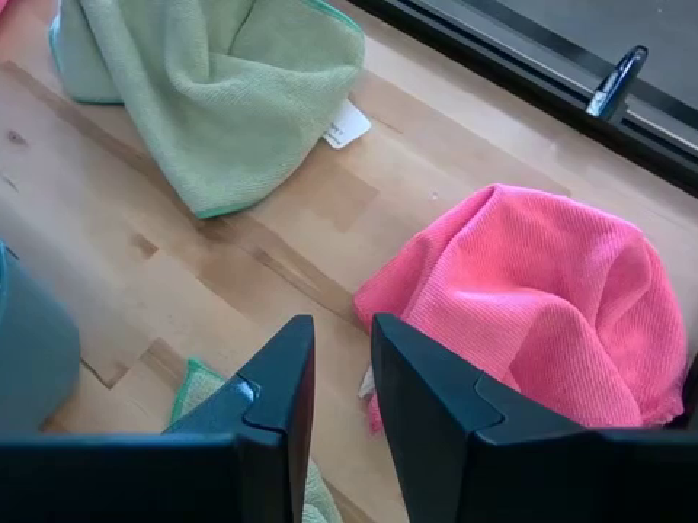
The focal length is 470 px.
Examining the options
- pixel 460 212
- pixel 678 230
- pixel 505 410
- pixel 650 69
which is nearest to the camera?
pixel 505 410

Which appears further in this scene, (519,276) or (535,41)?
(535,41)

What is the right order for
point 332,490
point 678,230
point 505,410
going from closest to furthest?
point 505,410
point 332,490
point 678,230

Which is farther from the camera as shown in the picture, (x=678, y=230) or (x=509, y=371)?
(x=678, y=230)

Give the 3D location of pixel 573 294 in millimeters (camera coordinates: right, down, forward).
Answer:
(132, 19, 293)

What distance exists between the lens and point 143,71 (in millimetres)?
314

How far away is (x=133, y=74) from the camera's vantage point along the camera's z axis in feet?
1.020

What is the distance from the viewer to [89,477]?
0.032 m

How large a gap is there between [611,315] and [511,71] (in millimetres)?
198

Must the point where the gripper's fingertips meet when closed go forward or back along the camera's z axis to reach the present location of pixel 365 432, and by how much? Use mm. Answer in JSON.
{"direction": "forward", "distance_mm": 177}

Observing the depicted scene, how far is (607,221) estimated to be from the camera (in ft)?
0.952

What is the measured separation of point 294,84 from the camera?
319mm

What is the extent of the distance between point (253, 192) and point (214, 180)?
0.092 ft

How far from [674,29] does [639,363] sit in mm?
1841

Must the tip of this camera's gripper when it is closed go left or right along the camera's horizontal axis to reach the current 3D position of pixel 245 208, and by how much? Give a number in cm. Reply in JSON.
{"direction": "left", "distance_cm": 7.3}

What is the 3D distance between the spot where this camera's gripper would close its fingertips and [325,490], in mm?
188

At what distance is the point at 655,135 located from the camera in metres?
0.361

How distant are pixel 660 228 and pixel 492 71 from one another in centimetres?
17.0

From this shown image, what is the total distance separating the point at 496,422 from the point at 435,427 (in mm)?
12

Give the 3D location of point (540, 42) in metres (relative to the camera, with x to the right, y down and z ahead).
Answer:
(0.625, -0.720, 1.608)

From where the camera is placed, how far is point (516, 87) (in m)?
0.385

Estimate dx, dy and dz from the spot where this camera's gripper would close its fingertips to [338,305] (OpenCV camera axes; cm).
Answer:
(-0.8, 1.1, 20.4)

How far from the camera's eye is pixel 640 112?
0.363 meters

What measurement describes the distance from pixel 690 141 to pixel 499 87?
0.141m

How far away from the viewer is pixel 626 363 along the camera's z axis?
30.8 cm

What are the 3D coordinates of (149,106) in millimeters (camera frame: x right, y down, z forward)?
(-138, -107, 315)
